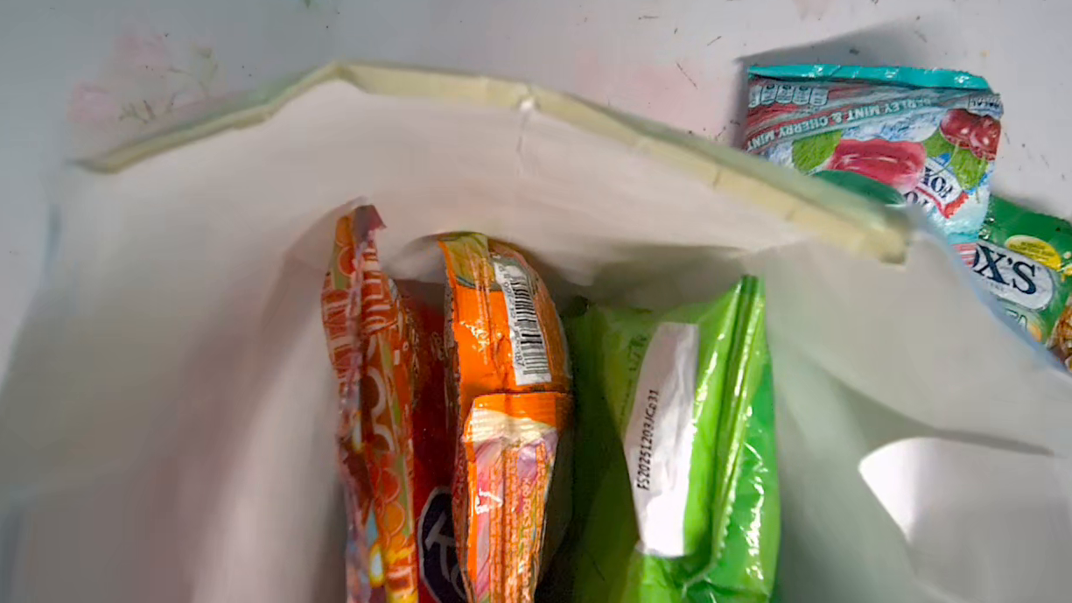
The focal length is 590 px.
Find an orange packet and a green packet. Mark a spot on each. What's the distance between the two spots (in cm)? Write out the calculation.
Orange packet: pixel (508, 365), depth: about 14.0 cm
Green packet: pixel (671, 547), depth: about 13.0 cm
Gap in the image plane: about 5.2 cm
Depth gap = 14.0 - 13.0 = 1.0 cm
Distance = sqrt(gap in the image plane^2 + depth gap^2) = sqrt(5.2^2 + 1.0^2) = 5.3 cm
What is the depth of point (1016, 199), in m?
0.35
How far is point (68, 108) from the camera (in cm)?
31.5
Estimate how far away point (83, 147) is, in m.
0.32
